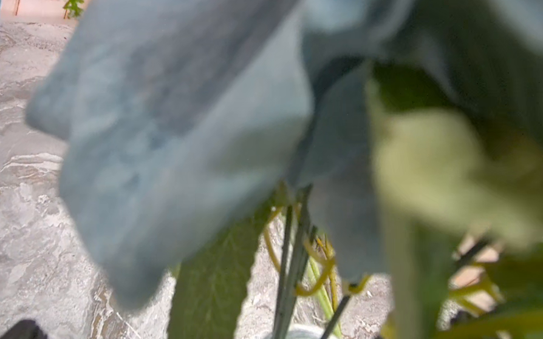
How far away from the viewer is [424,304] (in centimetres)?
4.8

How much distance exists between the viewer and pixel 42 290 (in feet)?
1.004

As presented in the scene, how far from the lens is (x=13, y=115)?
0.372 m

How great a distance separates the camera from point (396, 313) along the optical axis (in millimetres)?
51

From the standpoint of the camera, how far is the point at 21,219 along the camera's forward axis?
1.064 ft
